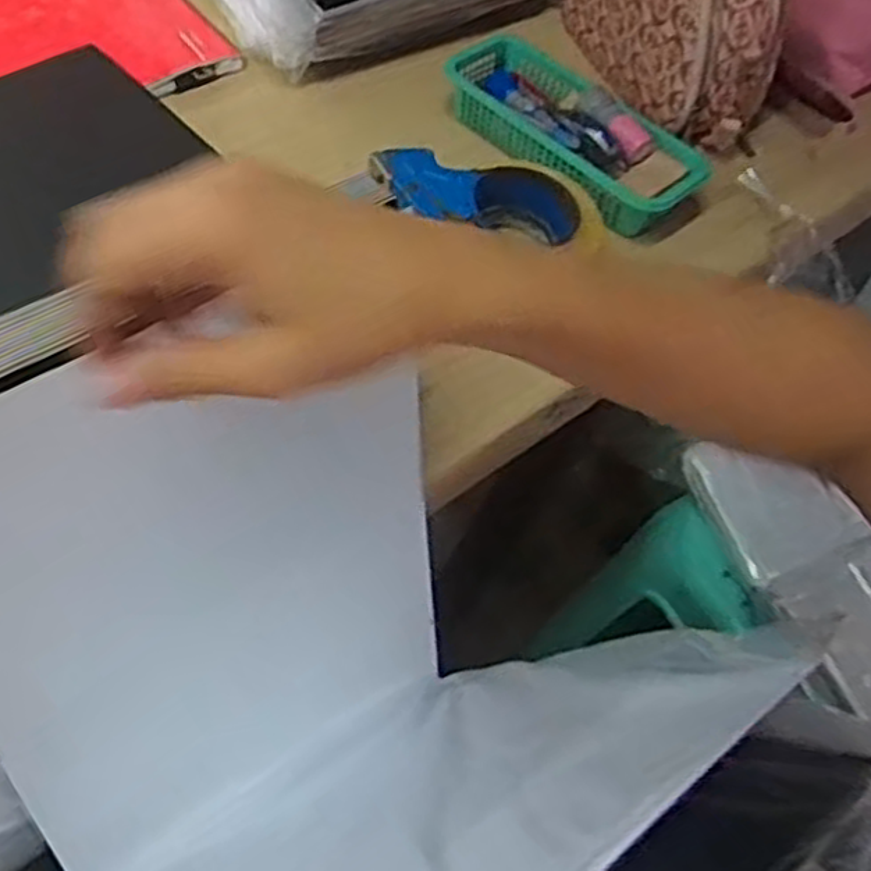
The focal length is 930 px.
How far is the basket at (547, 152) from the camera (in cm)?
75.1
